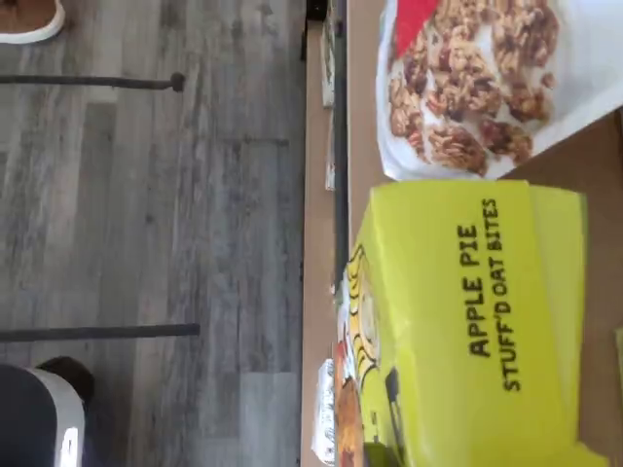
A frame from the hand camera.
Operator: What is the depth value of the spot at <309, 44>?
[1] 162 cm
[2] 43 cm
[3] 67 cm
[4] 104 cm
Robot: [4]
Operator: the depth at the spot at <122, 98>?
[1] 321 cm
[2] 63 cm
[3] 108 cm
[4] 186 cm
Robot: [3]
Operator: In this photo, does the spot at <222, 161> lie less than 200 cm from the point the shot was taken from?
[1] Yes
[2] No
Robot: [1]
